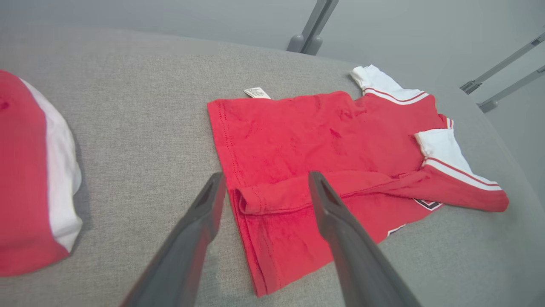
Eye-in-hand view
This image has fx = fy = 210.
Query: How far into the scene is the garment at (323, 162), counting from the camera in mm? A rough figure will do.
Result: 244 mm or so.
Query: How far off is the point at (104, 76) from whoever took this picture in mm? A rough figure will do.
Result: Roughly 212 mm.
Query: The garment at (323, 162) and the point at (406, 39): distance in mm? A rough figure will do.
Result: approx 735 mm
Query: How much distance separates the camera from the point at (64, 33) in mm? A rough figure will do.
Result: Approximately 229 mm.
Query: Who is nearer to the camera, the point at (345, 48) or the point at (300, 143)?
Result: The point at (300, 143) is closest.
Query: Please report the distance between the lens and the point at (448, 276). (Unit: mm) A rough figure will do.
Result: 247 mm, roughly.
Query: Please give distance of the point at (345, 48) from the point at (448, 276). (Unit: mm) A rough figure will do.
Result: Around 675 mm.
